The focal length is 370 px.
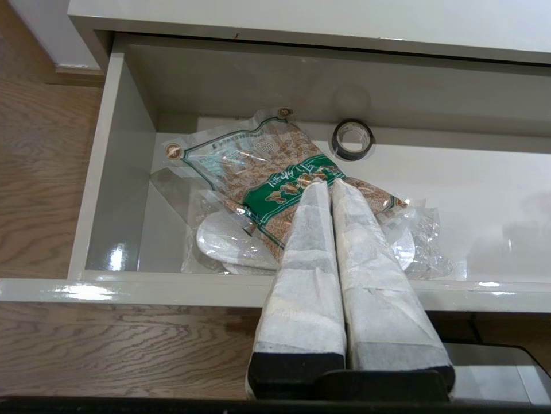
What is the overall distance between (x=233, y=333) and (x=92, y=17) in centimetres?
72.0

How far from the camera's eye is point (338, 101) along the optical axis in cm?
55.9

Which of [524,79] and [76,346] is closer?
[524,79]

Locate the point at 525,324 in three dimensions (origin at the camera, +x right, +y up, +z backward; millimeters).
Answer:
(647, -304, -927)

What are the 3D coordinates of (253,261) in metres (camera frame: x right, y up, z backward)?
(-0.028, -0.072, -0.500)

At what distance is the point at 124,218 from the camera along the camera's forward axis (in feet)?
1.62

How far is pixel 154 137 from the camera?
0.60 meters

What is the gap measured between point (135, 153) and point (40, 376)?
685 mm

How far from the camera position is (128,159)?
0.50 metres

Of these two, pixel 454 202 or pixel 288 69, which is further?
pixel 454 202

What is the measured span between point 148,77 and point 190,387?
69.0 cm

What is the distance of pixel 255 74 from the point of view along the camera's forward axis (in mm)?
501

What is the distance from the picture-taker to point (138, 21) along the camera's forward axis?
1.355ft

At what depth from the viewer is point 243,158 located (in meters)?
0.56

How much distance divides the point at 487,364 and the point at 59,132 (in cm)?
117.4

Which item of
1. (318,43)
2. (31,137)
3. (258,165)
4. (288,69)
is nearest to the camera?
(318,43)

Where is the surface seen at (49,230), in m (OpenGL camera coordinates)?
(-0.574, -0.059, -0.991)

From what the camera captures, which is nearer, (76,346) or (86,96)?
(76,346)

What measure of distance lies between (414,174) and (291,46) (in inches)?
11.42

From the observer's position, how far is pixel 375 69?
1.546 feet

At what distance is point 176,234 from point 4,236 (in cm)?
68.3

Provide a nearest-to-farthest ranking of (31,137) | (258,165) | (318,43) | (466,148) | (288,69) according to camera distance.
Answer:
1. (318,43)
2. (288,69)
3. (258,165)
4. (466,148)
5. (31,137)

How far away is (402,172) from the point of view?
602 millimetres
